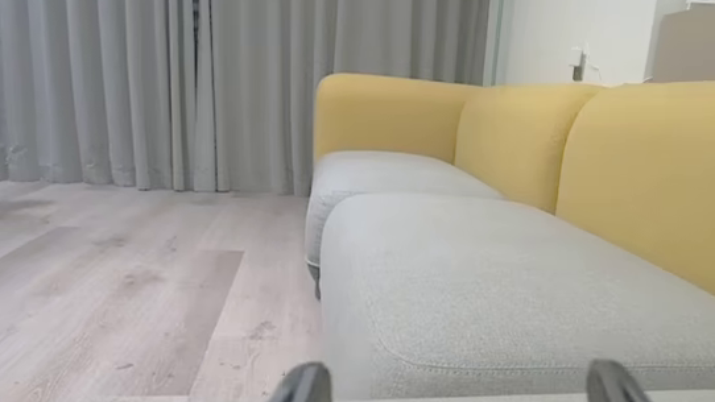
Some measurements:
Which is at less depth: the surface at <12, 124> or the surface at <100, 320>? surface at <100, 320>
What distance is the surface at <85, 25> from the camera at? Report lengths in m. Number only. 3.60
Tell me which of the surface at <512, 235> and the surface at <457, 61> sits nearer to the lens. surface at <512, 235>
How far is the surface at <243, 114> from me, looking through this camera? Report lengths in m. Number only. 3.71
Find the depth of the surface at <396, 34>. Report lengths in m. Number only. 3.71
